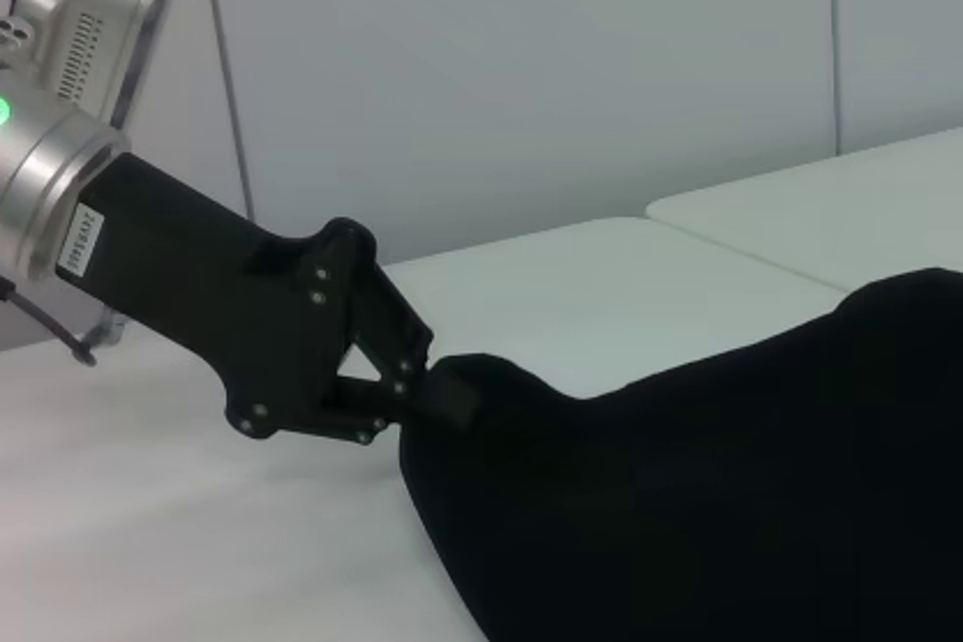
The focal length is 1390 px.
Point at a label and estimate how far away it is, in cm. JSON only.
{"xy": [86, 225], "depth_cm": 45.6}
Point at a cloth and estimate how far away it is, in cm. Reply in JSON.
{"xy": [917, 532], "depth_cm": 44.0}
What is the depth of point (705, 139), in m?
0.916
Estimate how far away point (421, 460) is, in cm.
50.2
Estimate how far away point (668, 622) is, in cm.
39.9
